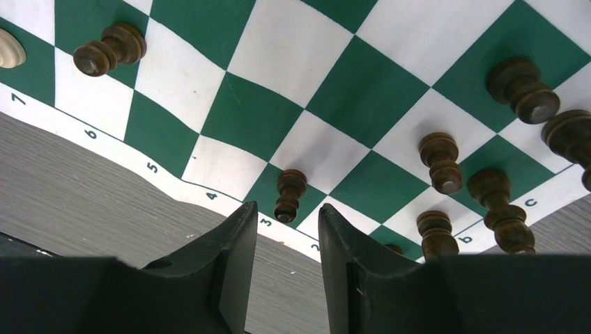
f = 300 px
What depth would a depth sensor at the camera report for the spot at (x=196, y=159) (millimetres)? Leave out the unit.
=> 159
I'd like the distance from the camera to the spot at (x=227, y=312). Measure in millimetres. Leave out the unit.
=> 79
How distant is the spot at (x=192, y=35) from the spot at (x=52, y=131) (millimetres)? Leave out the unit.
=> 110
